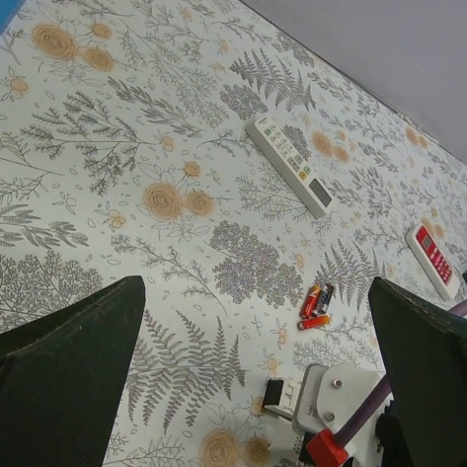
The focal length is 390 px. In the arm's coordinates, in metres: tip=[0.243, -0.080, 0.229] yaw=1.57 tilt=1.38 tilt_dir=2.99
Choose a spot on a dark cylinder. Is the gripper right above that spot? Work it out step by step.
Dark cylinder: at (317, 307)
Spot straight below the gripper: (93, 356)
Gap right in the image ≈ 0.234 m
Gap up in the image ≈ 0.077 m
Image right, in the arm's axes = (cos(yaw), sin(yaw)) = (cos(1.57), sin(1.57)) = (0.001, 1.000)
Image up, in the arm's axes = (-sin(yaw), cos(yaw)) = (-1.000, 0.001)
Move = gap right × image right + gap up × image up = 0.234 × (0.001, 1.000) + 0.077 × (-1.000, 0.001) = (-0.077, 0.234) m
New position = tip + move = (0.243, -0.080) + (-0.077, 0.234) = (0.166, 0.154) m
Length of the move = √((-0.077)² + 0.234²) = 0.246 m
Lined up (within 0.02 m)? 0.246 ≥ 0.02, so no
